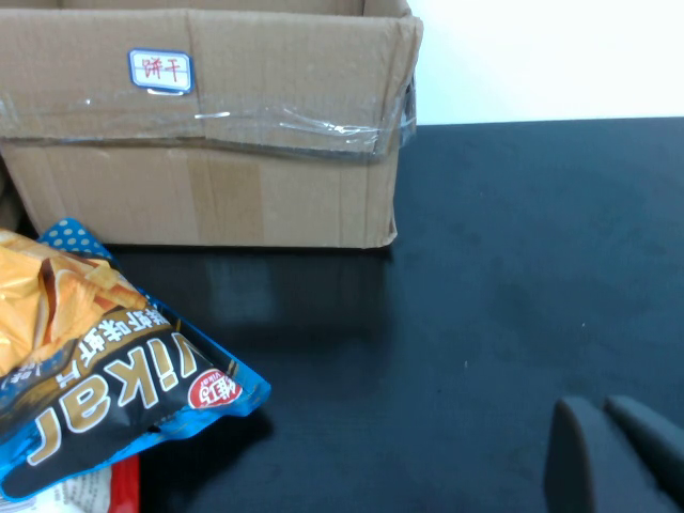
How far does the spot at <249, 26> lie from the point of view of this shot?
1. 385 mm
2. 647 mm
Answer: 1
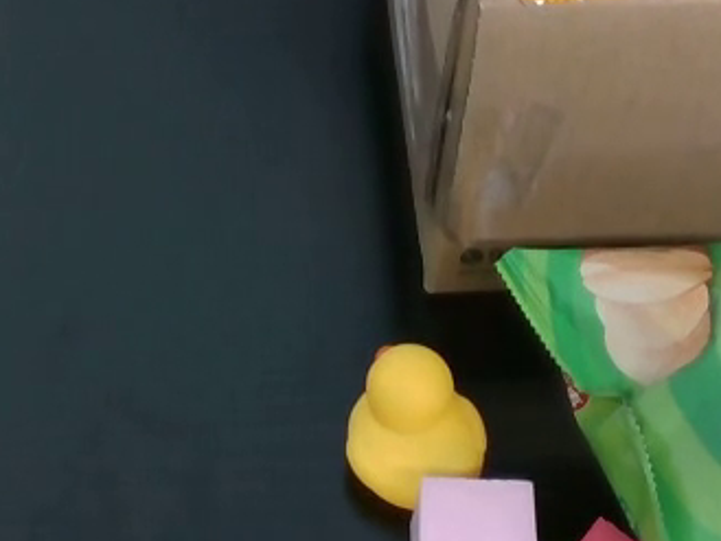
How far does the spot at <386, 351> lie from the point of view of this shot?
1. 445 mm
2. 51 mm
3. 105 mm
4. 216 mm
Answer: 1
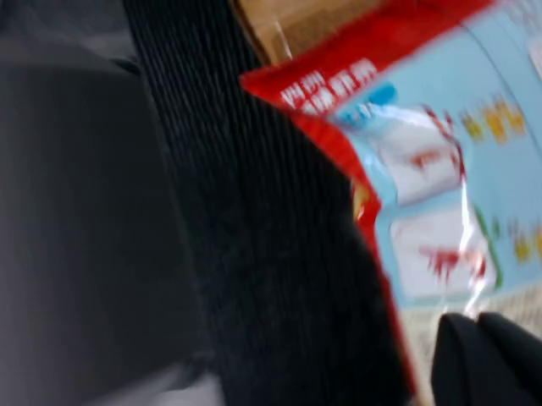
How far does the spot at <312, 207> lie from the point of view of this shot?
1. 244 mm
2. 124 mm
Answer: 1
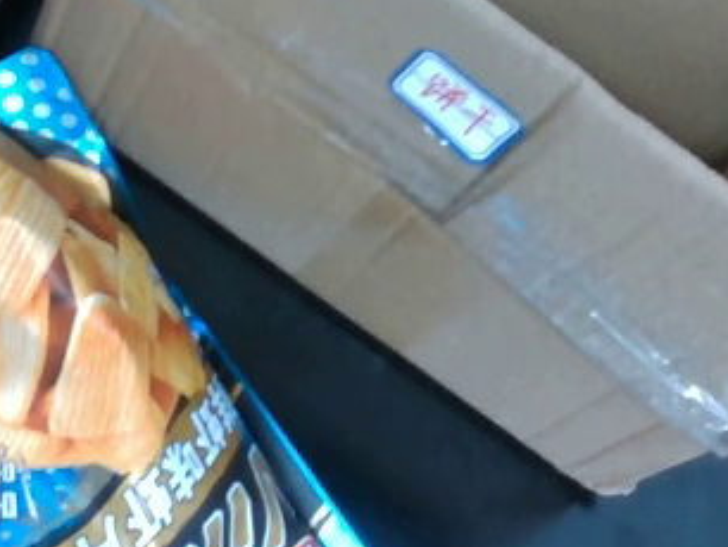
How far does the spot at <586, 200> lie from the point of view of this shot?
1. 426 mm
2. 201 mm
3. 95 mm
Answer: 1
